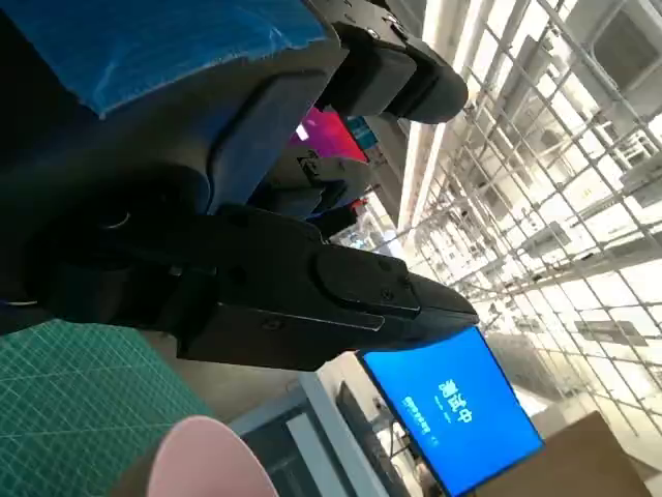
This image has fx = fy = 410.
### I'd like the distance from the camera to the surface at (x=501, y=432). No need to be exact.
About 113 centimetres.

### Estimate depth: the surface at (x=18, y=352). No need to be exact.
About 30 centimetres.

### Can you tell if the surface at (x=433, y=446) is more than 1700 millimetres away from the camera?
No.

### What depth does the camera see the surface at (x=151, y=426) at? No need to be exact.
About 41 centimetres.

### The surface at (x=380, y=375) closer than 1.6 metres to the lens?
Yes.

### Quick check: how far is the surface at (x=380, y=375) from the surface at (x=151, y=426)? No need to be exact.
About 81 centimetres.

